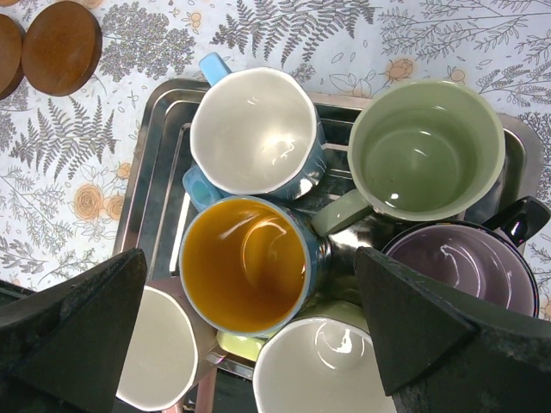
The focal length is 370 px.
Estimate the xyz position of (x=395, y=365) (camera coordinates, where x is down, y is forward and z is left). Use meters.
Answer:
(0.047, 0.110, -0.035)

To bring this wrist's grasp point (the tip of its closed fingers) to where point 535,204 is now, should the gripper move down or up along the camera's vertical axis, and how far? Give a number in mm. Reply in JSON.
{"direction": "up", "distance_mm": 21}

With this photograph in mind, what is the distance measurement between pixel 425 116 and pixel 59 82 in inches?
15.15

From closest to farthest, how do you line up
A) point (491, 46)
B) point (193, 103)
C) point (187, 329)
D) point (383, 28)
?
1. point (187, 329)
2. point (491, 46)
3. point (383, 28)
4. point (193, 103)

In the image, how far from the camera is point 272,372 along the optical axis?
22.2 centimetres

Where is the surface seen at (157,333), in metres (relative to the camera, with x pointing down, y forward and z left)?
(0.085, 0.244, 0.080)

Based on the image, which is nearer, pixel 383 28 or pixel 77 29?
pixel 383 28

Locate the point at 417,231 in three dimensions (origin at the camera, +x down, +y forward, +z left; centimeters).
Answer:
(1.5, 22.9, -8.5)

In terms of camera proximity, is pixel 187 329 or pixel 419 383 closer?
pixel 419 383

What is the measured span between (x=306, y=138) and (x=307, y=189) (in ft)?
0.24

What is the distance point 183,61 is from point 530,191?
33.0 centimetres

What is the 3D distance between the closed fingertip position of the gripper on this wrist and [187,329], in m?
0.11

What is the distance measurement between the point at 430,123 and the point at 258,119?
0.14m

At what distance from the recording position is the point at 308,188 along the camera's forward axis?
0.960 ft

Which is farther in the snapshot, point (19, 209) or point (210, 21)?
point (19, 209)

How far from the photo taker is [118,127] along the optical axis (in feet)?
1.30

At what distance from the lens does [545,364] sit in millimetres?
55

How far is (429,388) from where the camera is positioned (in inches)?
3.57

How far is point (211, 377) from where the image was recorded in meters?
0.28

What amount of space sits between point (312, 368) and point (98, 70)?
0.38m

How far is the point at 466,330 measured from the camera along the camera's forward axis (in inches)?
2.94

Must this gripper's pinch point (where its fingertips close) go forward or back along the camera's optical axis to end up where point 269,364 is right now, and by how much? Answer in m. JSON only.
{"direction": "forward", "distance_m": 0.072}

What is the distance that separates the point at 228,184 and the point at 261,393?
0.418 feet

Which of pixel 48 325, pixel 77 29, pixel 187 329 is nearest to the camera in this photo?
pixel 48 325

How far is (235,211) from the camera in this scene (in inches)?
9.89

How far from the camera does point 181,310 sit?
233 mm

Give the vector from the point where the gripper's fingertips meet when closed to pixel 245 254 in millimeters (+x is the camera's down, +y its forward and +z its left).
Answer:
(22, 181, 16)
